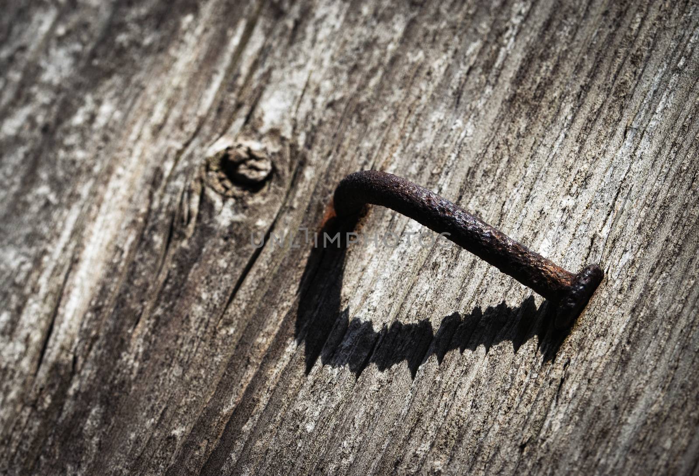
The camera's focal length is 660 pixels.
**Ranking the rusty nail and the point at (225, 258) by distance from the camera, which comes out farther?**
point at (225, 258)

**Ranking the point at (612, 387) and the point at (389, 151) by distance from the camera, which comes out farther?**
point at (389, 151)

**Quick one: depth of the point at (320, 79)? Give it in cm. No need to be exact.**
12

